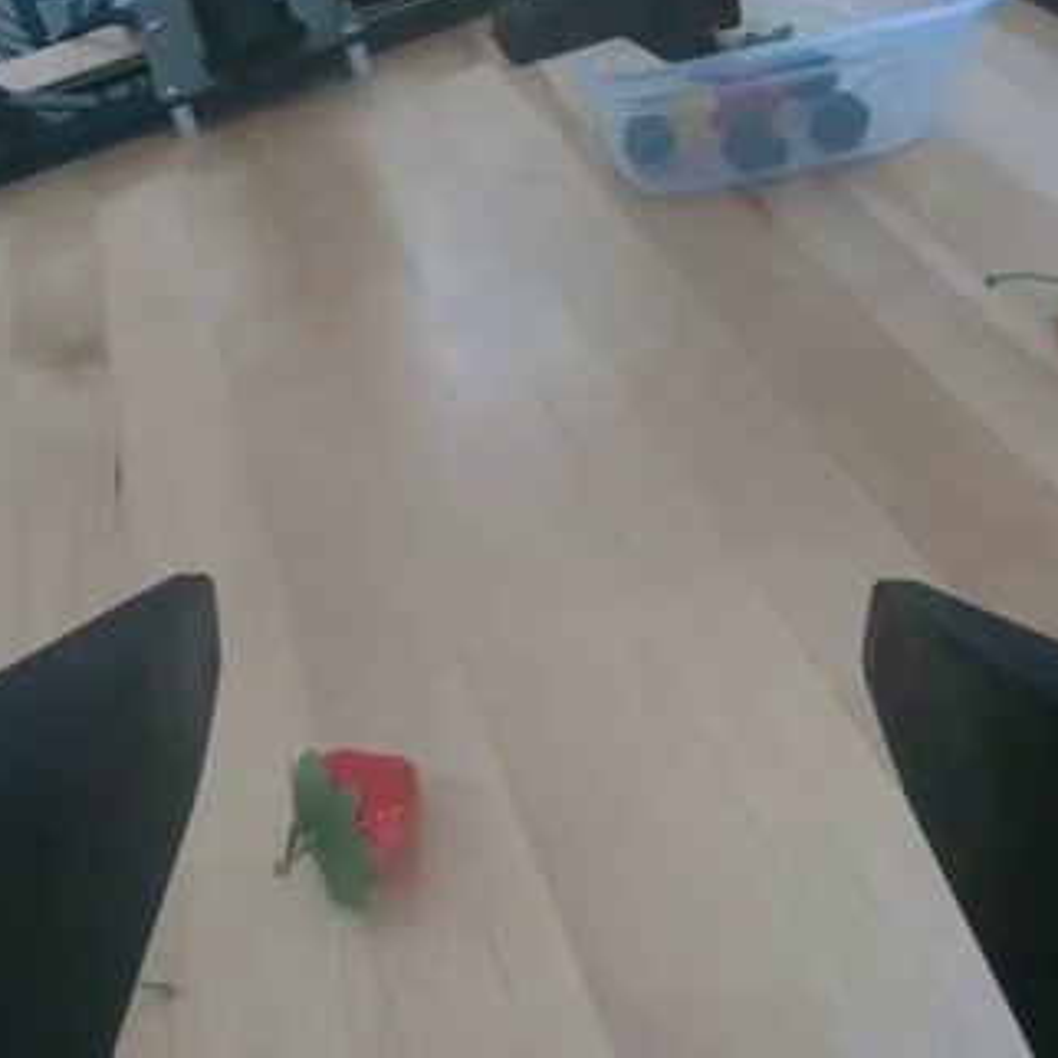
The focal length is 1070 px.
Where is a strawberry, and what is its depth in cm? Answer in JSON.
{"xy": [349, 783], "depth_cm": 27.3}
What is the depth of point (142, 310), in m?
0.503
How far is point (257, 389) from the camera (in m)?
0.442
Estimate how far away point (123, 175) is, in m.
0.603
